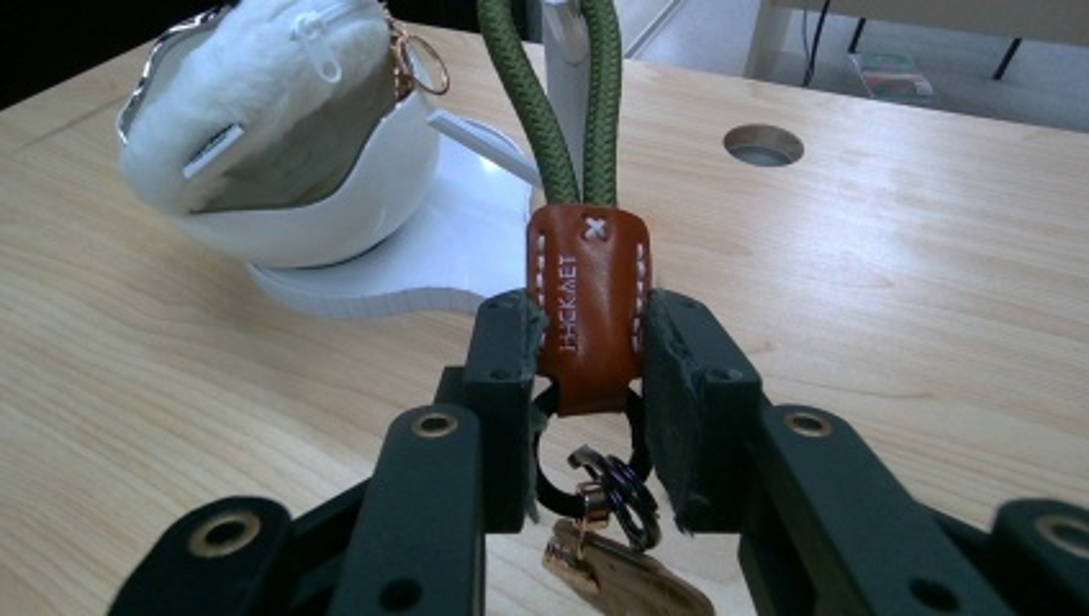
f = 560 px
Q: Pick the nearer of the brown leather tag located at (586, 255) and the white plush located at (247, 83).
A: The brown leather tag.
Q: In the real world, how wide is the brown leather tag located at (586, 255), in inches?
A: ~0.7 inches.
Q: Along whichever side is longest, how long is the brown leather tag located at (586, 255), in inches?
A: ~1.4 inches.
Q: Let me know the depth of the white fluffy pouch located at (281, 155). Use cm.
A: ~20.2 centimetres.
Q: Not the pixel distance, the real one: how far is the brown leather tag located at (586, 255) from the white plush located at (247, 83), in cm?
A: ~14.8 centimetres.
